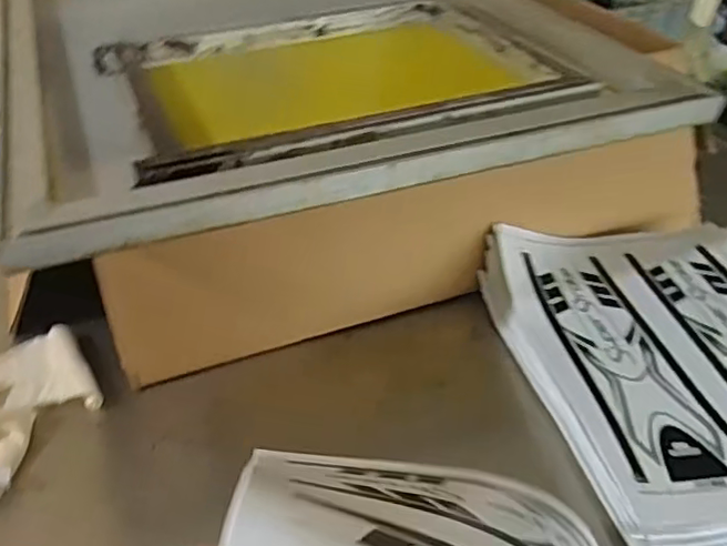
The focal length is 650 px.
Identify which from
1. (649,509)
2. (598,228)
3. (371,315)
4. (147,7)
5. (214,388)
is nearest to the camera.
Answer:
(649,509)

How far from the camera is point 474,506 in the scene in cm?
28.8

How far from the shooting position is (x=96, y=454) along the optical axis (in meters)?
0.52

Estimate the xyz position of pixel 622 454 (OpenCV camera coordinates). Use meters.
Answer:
(0.187, 0.134, 0.489)

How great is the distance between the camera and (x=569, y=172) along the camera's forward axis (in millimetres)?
691

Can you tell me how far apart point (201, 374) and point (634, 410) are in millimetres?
367

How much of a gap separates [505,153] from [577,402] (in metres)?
0.21

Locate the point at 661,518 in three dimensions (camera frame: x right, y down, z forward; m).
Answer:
(0.200, 0.169, 0.455)

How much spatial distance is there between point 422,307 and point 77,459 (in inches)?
14.27

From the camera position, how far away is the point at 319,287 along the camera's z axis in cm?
62.0

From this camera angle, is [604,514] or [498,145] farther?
[498,145]

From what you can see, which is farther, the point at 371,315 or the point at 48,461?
the point at 371,315

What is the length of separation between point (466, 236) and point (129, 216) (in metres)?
0.36

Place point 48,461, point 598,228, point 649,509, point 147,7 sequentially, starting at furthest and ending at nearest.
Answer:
point 147,7 > point 598,228 > point 48,461 > point 649,509

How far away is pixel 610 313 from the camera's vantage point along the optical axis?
627 mm

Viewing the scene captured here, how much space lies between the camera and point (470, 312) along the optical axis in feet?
2.19

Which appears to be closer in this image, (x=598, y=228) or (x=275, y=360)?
(x=275, y=360)

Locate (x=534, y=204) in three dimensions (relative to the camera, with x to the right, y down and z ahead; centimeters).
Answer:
(17.2, -6.7, 69.4)

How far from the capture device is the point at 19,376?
1.858 feet

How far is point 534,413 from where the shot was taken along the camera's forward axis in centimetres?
56.5

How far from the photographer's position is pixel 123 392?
0.56 m

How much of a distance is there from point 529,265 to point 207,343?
1.066 feet

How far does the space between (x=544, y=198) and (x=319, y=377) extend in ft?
0.98
